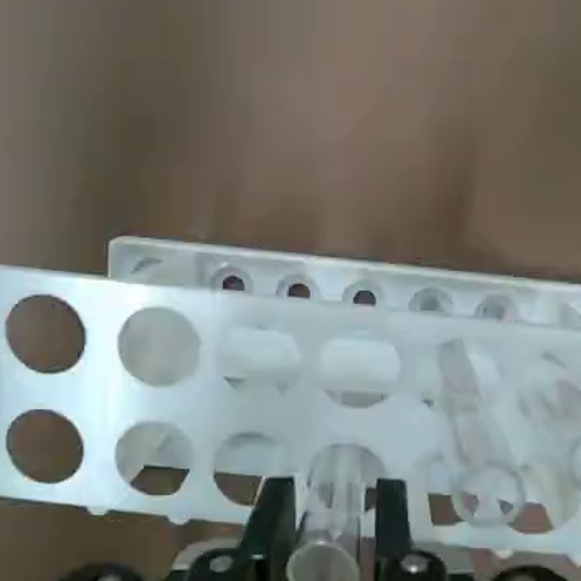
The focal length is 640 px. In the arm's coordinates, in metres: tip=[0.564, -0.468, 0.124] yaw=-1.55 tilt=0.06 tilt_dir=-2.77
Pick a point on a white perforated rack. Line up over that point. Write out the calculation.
White perforated rack: pixel (370, 398)
Spot straight below the gripper: (337, 513)
Error right in the image ~ 0.008 m
Error up in the image ~ 0.021 m
Image right, in the arm's axes = (cos(yaw), sin(yaw)) = (cos(-1.55), sin(-1.55)) = (0.021, -1.000)
Image up, in the arm's axes = (-sin(yaw), cos(yaw)) = (1.000, 0.021)
Move = error right * image right + error up * image up = 0.008 * (0.021, -1.000) + 0.021 * (1.000, 0.021) = (0.021, -0.008) m
New position = tip + move = (0.564, -0.468) + (0.021, -0.008) = (0.585, -0.476) m
Distance to move = sqrt(0.021**2 + (-0.008)**2) = 0.022 m
Lined up already (within 0.02 m)? 0.022 >= 0.02, so no
